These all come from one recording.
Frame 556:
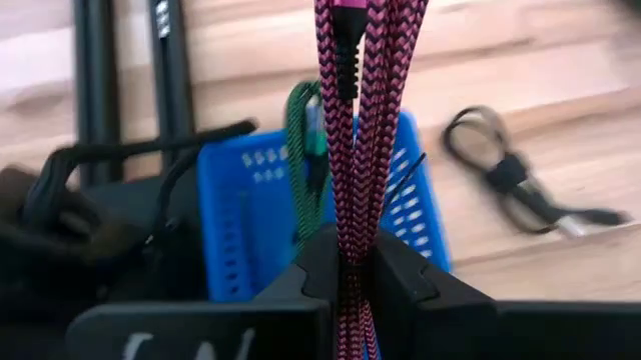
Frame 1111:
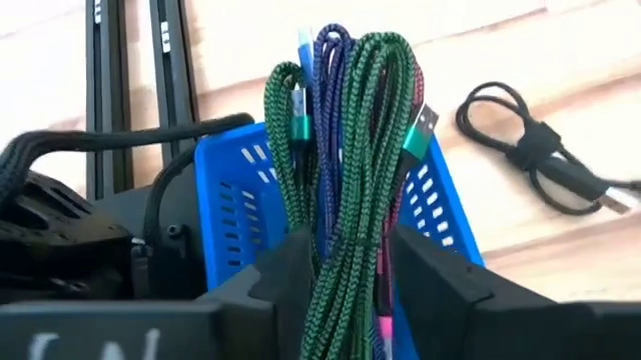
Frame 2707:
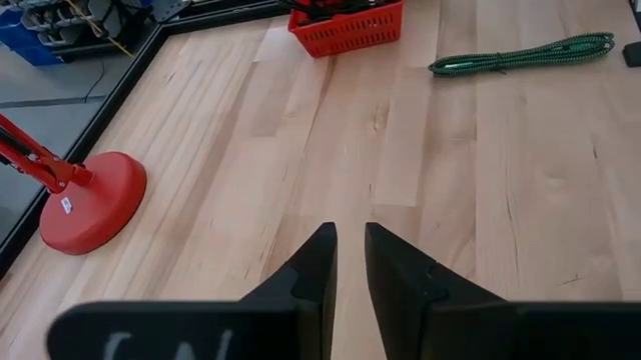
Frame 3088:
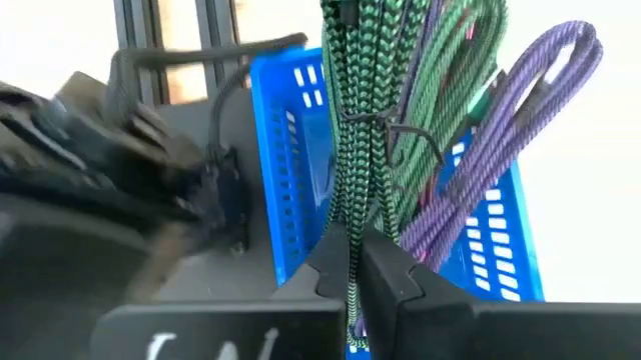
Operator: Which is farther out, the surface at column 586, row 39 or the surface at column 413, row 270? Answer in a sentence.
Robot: Of the surface at column 586, row 39 and the surface at column 413, row 270, the one sitting further away is the surface at column 586, row 39.
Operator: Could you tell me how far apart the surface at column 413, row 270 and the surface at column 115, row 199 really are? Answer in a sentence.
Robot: The Euclidean distance from the surface at column 413, row 270 to the surface at column 115, row 199 measures 0.068 meters.
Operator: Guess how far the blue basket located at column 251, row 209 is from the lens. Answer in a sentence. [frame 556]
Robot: Relative to the camera, the blue basket located at column 251, row 209 sits at a depth of 0.222 meters.
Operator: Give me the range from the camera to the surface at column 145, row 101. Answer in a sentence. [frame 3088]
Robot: The distance from the camera to the surface at column 145, row 101 comes out to 0.216 meters.
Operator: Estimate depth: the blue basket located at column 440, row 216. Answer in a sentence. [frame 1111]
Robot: Relative to the camera, the blue basket located at column 440, row 216 sits at a depth of 0.155 meters.
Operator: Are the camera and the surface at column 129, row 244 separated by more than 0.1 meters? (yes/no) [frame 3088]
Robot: no
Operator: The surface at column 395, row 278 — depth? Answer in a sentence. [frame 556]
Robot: The distance from the camera to the surface at column 395, row 278 comes out to 0.070 meters.
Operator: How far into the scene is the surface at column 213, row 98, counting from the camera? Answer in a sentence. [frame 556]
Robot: The estimated depth of the surface at column 213, row 98 from the camera is 0.246 meters.
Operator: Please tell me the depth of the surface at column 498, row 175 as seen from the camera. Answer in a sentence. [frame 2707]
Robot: Seen from the camera, the surface at column 498, row 175 lies at a depth of 0.295 meters.
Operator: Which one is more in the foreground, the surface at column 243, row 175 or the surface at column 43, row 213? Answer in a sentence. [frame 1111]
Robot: Between the surface at column 243, row 175 and the surface at column 43, row 213, the lens is nearest to the surface at column 43, row 213.
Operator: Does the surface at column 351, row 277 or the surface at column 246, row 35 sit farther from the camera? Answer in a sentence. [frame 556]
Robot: Seen from the camera, of the surface at column 351, row 277 and the surface at column 246, row 35 the further one is the surface at column 246, row 35.
